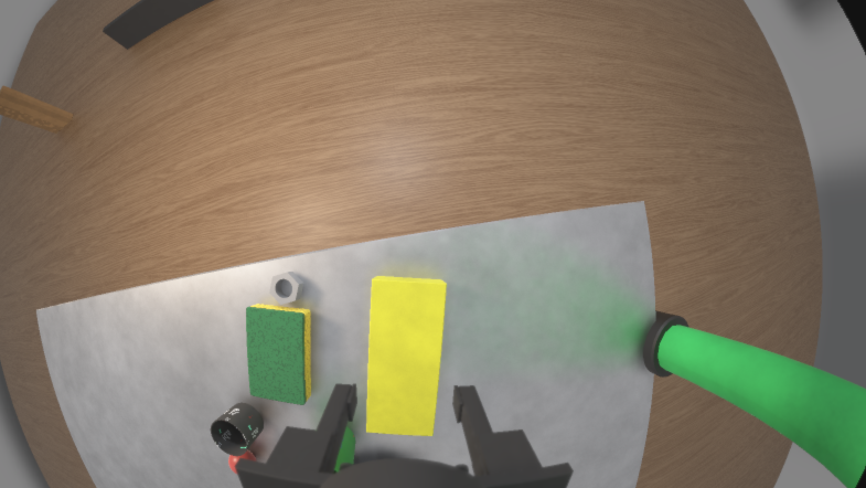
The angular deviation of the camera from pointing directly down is 5 deg.
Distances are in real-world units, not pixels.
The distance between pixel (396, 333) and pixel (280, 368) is 14.0 centimeters.
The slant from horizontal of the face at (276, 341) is 0 deg.
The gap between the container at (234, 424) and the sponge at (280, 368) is 3.4 centimeters.
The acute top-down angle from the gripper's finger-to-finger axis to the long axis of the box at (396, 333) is 87 deg.
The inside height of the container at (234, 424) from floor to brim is 4.9 centimeters.
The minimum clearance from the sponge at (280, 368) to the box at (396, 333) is 7.3 centimeters.
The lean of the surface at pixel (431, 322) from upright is 90 deg.
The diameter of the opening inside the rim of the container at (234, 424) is 5.0 centimeters.
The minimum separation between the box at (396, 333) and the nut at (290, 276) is 8.3 centimeters.
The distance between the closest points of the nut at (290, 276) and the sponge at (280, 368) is 0.5 centimeters.
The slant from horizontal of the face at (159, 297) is 0 deg.
